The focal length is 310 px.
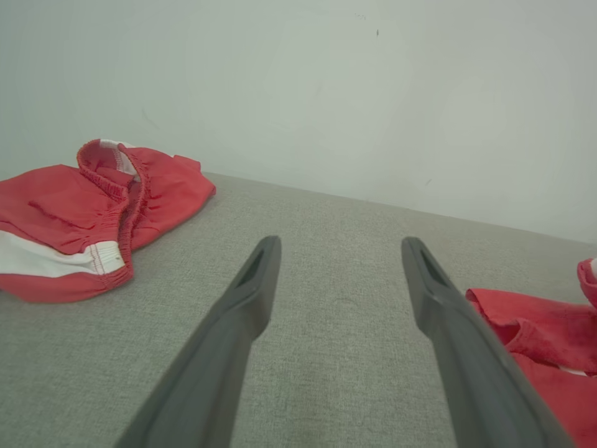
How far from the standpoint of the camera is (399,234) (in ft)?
1.22

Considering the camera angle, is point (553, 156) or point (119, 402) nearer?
point (119, 402)

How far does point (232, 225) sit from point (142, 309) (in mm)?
128

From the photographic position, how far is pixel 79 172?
0.33m

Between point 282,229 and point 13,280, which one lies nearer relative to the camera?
point 13,280

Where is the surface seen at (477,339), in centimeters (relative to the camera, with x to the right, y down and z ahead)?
(4.0, 2.6, 6.5)

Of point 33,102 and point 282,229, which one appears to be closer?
point 282,229

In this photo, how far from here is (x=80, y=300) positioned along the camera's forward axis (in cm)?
23.6

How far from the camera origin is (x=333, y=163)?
0.62m

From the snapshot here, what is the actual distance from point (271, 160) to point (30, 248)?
44.6 centimetres

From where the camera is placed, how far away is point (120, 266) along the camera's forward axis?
238 mm

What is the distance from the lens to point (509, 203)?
642 millimetres

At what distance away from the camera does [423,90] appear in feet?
1.78

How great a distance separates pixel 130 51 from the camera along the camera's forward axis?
554 mm

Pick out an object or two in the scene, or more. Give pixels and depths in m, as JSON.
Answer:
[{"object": "garment", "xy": [560, 336], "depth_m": 0.233}]

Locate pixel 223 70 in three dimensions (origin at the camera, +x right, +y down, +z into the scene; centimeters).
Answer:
(-13.4, -27.9, 55.6)

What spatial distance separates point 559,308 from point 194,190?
1.282 feet

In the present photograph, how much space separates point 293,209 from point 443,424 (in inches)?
10.58
